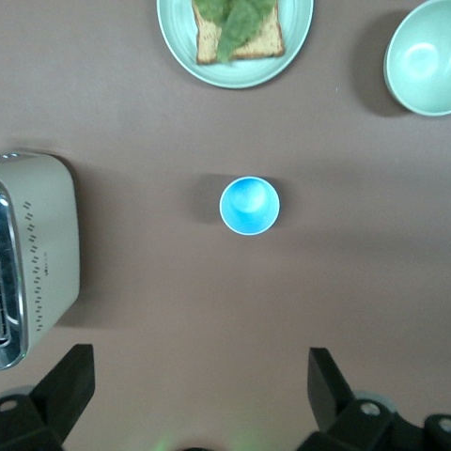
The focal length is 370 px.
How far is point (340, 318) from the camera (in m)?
0.604
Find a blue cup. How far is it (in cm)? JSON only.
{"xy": [250, 202], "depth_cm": 54.6}
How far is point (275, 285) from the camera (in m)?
0.590
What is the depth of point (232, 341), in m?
0.621
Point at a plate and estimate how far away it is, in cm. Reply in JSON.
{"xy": [293, 33], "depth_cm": 48.0}
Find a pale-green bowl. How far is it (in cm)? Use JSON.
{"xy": [442, 56], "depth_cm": 47.9}
